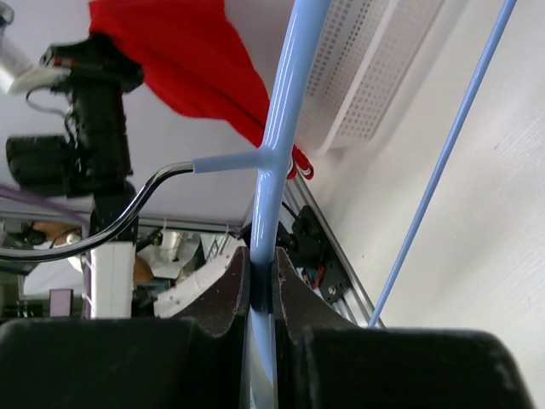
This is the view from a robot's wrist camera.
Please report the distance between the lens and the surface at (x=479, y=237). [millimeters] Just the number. 374
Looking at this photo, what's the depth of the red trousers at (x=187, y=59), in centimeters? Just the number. 42.7
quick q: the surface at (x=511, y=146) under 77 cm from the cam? yes
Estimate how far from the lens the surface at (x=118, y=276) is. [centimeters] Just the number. 47.1
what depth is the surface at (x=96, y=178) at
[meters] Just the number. 0.392
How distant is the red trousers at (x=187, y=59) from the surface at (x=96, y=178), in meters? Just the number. 0.188
